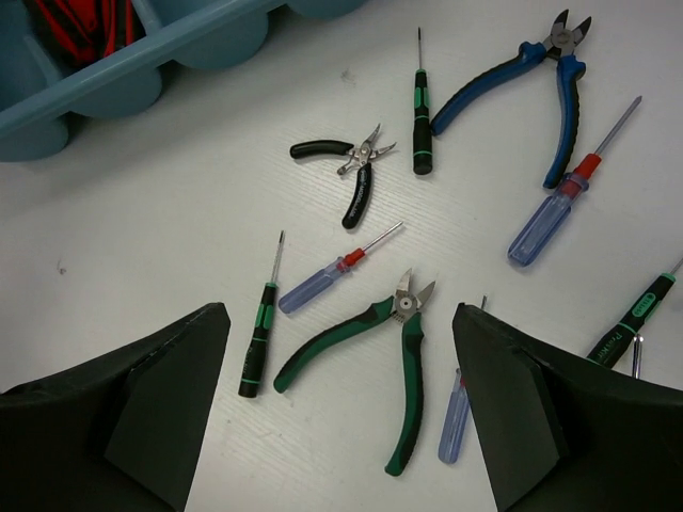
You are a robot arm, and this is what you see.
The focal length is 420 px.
Does the distance from the fingertips to the thicker black-and-green handle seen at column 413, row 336, in a straight line, come to at most 40 cm? -> Yes
Going by the photo, to move the slim black-and-green screwdriver seen at column 254, row 362 to where the thicker black-and-green handle is, would you go right or left? -> right
In the camera view, which horizontal direction from the short blue-handled screwdriver seen at column 553, row 212 is the gripper in? -> left
For moving the slim black-and-green screwdriver seen at column 254, row 362 to the short blue-handled screwdriver seen at column 553, row 212, state the direction in the image: up or down. -> up
